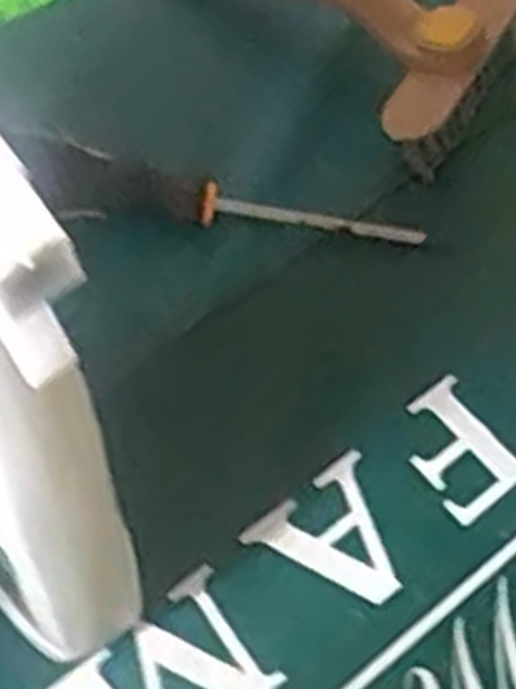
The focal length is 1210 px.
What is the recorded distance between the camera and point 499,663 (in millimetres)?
419

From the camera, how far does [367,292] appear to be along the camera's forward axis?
490mm

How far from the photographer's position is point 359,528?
438 mm

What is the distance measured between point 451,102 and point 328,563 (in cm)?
19.3

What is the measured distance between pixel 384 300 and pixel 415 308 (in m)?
0.013

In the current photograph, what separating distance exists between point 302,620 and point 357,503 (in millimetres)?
46

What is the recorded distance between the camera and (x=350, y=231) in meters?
0.491

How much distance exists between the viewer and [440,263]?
0.503 metres

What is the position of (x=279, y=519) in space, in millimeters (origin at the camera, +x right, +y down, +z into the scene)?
(8, 62, 438)

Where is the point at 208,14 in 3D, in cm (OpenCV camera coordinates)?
(-2.3, -15.4, 55.5)

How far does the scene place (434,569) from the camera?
43.3 cm

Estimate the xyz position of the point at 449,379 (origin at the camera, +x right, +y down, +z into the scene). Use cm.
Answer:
(7.3, 1.3, 46.5)

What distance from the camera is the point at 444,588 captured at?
42.9cm

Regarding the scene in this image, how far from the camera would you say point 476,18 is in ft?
1.628

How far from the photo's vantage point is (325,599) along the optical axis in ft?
1.401
